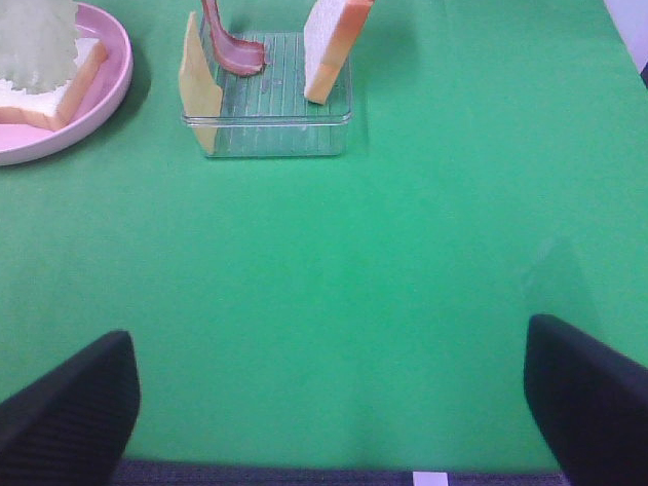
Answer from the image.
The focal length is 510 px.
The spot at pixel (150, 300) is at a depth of 0.37 metres.
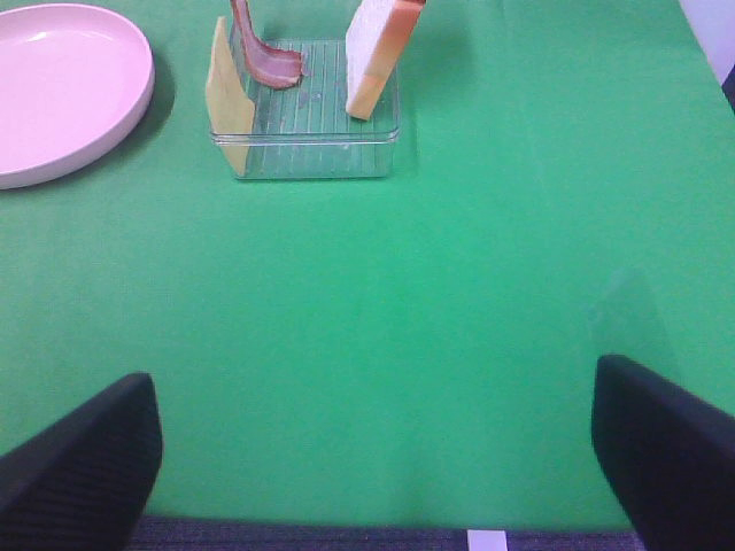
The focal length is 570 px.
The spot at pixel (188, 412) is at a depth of 0.34 metres.
